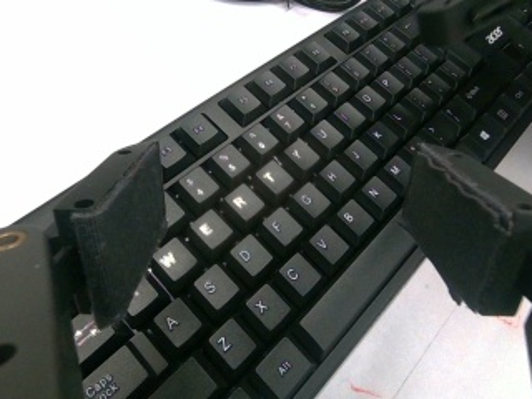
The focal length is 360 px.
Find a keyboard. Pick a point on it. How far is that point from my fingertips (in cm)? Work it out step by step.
Where the fingertips would meet: at (277, 183), depth ~ 10.8 cm
Keyboard: at (286, 260), depth ~ 15.3 cm
Ahead = object depth - fingertip depth = 15.3 - 10.8 = 4.5 cm
Right of the fingertips ~ 0.6 cm
Down from the fingertips ~ 3.0 cm
Distance = sqrt(ahead**2 + right**2 + down**2) = sqrt(4.5**2 + 0.6**2 + 3.0**2) = 5.4 cm
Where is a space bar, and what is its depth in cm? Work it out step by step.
Position in the image: (328, 320)
Opposite edges: (339, 276), (368, 302)
Size in pixels = sqrt((368 - 339)**2 + (302 - 276)**2) = 39 px
Actual size ~ 1.5 cm
Distance = focal length * actual size / size in pixels = 360 * 1.5 / 39 = 13.8 cm
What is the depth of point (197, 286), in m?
0.14
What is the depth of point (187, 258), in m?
0.14
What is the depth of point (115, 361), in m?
0.12
